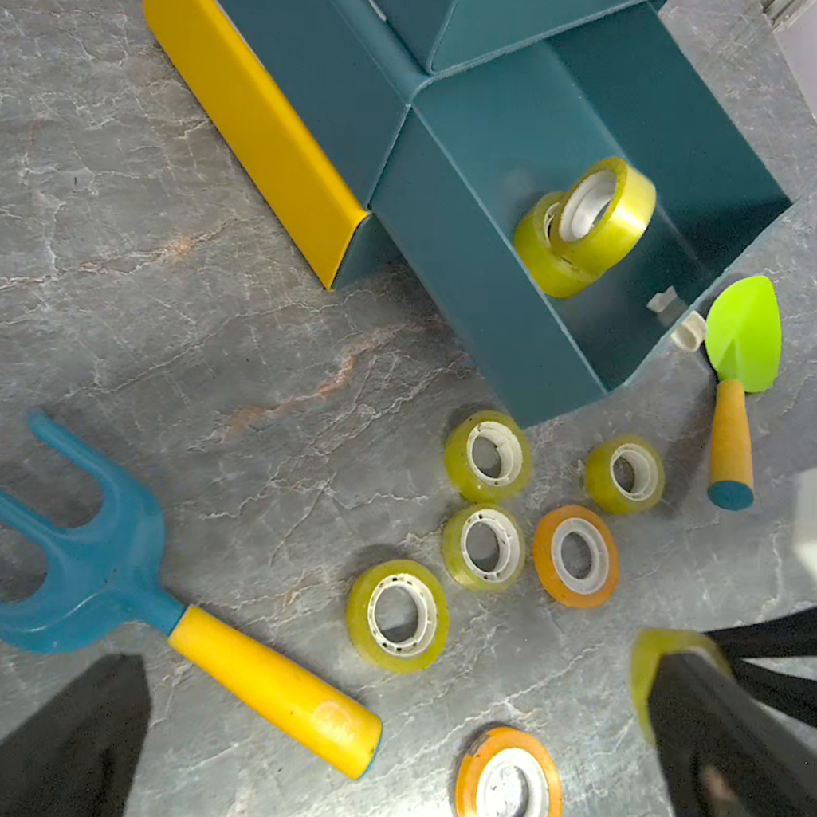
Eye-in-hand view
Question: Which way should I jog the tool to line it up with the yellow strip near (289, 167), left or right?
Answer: Left

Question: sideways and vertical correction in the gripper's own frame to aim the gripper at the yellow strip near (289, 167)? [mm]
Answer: 51 mm to the left, 53 mm up

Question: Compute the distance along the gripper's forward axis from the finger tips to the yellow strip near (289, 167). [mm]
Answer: 234 mm

